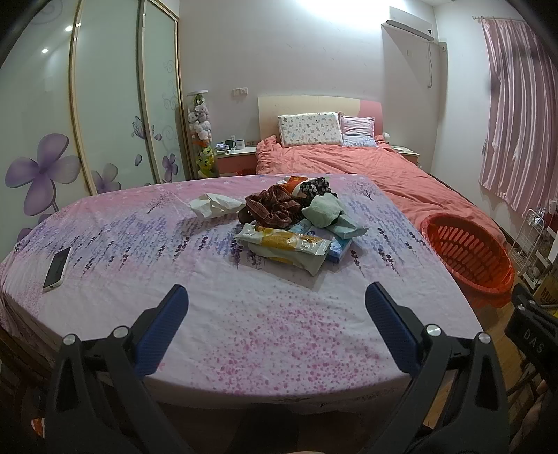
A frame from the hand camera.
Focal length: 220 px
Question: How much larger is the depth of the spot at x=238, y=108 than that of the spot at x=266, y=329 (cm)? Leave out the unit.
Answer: 183

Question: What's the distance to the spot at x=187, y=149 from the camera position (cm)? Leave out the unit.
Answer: 220

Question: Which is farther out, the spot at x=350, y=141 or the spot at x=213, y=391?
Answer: spot at x=350, y=141

